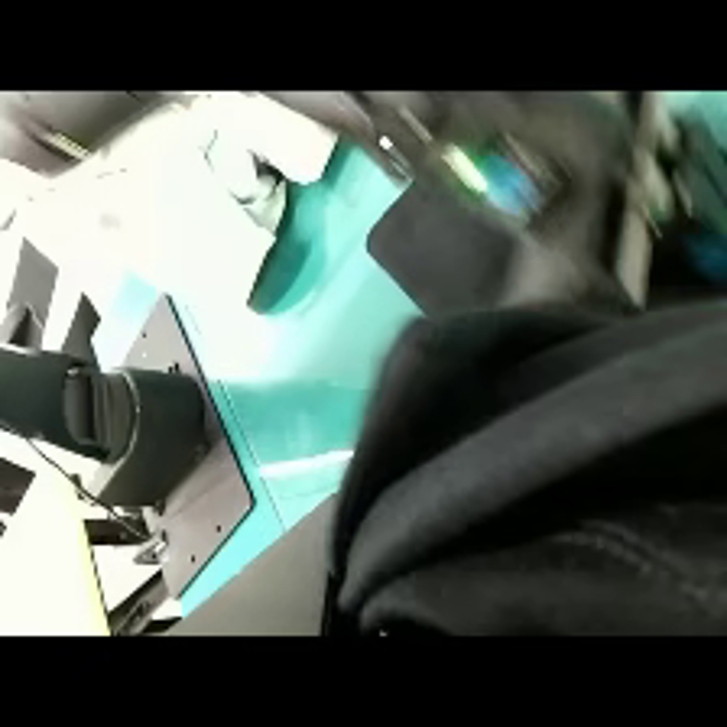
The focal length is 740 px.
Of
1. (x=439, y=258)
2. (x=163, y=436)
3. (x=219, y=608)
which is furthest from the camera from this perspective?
(x=163, y=436)

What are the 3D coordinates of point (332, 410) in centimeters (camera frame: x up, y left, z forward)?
(-0.5, -1.3, 58.3)

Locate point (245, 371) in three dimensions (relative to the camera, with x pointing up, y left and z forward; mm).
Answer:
(30, 65, 680)

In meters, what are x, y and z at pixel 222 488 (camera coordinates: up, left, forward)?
(-0.078, 0.086, 0.689)

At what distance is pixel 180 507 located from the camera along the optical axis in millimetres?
745

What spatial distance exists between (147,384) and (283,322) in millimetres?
151

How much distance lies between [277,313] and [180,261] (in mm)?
180

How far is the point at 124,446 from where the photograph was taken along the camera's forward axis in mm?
683

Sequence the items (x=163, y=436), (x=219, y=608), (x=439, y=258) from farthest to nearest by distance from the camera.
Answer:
1. (x=163, y=436)
2. (x=439, y=258)
3. (x=219, y=608)

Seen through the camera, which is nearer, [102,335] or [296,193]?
[296,193]

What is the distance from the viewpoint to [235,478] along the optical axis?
67.4 centimetres

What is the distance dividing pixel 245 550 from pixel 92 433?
17.3 centimetres

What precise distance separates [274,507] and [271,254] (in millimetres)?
222

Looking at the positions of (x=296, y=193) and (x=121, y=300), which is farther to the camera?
(x=121, y=300)

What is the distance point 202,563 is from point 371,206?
369 mm

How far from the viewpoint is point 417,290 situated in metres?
0.51

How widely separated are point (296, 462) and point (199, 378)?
0.568 feet

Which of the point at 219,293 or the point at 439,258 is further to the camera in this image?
the point at 219,293

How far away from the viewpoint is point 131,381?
685 mm

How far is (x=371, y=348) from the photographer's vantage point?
55.1 cm

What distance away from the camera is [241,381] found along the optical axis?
26.91 inches

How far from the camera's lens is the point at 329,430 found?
58.5 centimetres

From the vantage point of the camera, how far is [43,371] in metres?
0.64
